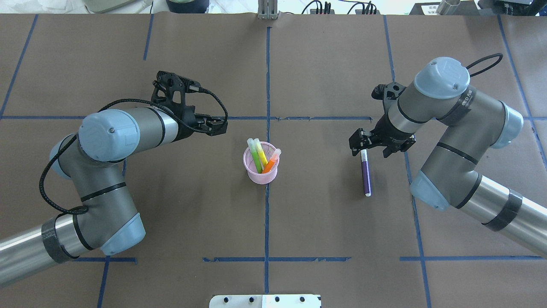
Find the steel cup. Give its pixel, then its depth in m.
(446, 7), 1.074 m
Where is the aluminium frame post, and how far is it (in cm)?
(267, 9), 99.4 cm
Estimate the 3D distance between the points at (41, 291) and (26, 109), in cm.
52.9
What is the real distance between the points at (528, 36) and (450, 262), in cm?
84.0
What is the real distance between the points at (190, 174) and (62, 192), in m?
0.346
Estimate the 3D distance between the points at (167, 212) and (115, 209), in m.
0.288
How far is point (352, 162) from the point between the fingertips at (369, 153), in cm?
7.3
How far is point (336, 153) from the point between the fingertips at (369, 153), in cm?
9.9
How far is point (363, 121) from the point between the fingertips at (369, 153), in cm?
14.3
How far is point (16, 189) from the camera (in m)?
0.812
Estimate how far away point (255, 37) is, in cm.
100.6
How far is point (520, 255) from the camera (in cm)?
76.6
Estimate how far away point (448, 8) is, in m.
1.075
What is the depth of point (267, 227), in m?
0.785
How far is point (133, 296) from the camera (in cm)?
72.3
